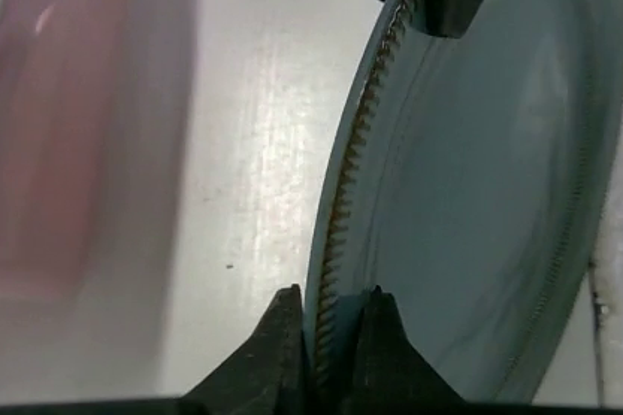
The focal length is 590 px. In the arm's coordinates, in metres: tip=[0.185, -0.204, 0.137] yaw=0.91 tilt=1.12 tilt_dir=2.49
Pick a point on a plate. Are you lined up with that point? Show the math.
Plate: pixel (499, 176)
Spot straight below the gripper: (343, 309)
Error right in the picture ≈ 0.049 m
Error up in the picture ≈ 0.047 m
Picture right, in the arm's axes = (cos(yaw), sin(yaw)) = (cos(0.91), sin(0.91)) = (0.614, 0.790)
Picture up, in the arm's axes = (-sin(yaw), cos(yaw)) = (-0.790, 0.614)
Move = error right · picture right + error up · picture up = 0.049 · (0.614, 0.790) + 0.047 · (-0.790, 0.614) = (-0.007, 0.068) m
Target = tip + move = (0.185, -0.204) + (-0.007, 0.068) = (0.178, -0.136) m
Distance to move = √((-0.007)² + 0.068²) = 0.068 m
Lined up (within 0.02 m)? 0.068 ≥ 0.02, so no
